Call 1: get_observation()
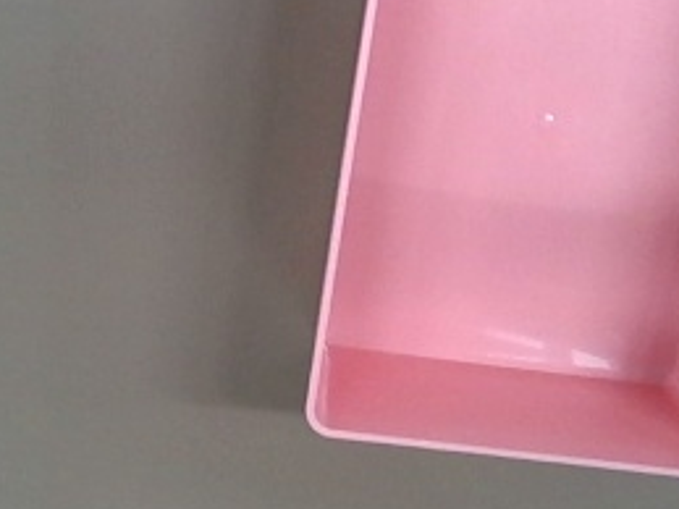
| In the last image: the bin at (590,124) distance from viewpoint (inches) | 23.0 |
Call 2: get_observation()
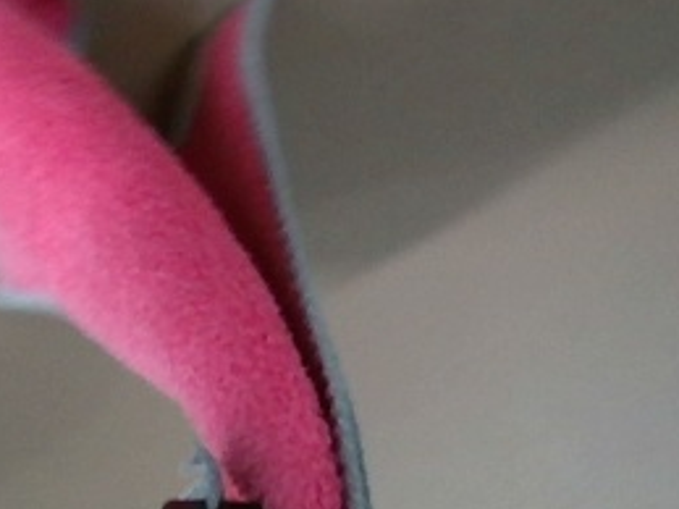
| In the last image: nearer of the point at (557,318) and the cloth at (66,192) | cloth at (66,192) |
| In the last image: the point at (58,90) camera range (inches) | 8.0 |
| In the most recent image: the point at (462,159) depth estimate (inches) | 11.8 |
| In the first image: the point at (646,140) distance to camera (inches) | 23.2 |
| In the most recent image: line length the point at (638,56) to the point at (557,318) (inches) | 3.6 |
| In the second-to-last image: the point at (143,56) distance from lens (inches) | 21.9 |
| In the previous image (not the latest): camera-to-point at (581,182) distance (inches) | 23.4 |
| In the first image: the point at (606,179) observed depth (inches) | 23.4 |
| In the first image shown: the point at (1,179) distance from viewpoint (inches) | 22.5 |
